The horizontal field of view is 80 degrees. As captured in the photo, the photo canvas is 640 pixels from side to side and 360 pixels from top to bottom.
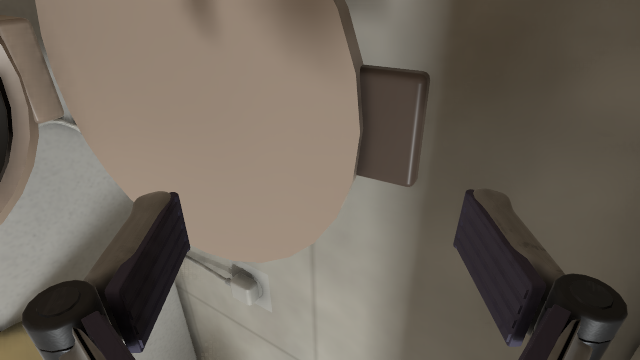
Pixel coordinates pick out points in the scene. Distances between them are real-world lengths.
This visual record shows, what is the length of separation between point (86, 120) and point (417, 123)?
266mm

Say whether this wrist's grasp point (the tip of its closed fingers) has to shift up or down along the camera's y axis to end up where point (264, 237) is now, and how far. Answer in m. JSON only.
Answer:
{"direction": "down", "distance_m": 0.027}

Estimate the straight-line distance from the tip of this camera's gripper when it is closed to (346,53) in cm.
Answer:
8.2

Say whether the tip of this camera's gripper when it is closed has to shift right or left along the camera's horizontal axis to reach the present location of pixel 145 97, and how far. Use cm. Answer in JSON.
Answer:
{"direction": "left", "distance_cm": 11.9}

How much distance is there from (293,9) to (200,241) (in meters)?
0.20

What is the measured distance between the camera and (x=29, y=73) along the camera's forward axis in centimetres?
29.9

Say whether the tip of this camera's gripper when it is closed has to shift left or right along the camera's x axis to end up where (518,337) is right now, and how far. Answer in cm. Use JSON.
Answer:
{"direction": "right", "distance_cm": 5.2}

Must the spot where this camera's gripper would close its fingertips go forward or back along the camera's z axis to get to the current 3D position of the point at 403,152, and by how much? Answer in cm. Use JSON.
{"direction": "forward", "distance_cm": 5.5}

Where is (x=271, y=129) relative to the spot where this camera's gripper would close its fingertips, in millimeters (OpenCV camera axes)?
(-29, -42, 82)

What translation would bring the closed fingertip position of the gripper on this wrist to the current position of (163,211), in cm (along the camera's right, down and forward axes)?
(-4.9, -0.4, -1.7)

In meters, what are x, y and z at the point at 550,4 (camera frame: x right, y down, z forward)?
(0.140, -0.106, 0.232)

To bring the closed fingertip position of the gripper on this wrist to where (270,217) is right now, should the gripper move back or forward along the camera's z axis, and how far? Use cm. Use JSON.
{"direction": "forward", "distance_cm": 11.7}

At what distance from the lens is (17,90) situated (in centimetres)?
29.6

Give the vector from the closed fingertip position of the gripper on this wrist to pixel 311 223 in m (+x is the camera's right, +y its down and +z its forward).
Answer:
(-0.006, 0.014, 0.101)

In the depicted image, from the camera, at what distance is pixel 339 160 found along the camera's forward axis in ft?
0.67

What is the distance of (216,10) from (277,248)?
0.15m

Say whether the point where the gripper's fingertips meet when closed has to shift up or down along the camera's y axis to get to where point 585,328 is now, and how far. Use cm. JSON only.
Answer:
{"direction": "down", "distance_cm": 2.0}

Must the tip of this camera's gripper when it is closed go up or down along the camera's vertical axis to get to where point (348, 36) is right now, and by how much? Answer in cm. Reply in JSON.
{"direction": "up", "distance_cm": 7.9}

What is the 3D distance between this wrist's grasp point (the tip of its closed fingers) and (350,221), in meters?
0.27

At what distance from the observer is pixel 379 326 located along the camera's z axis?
0.45 m
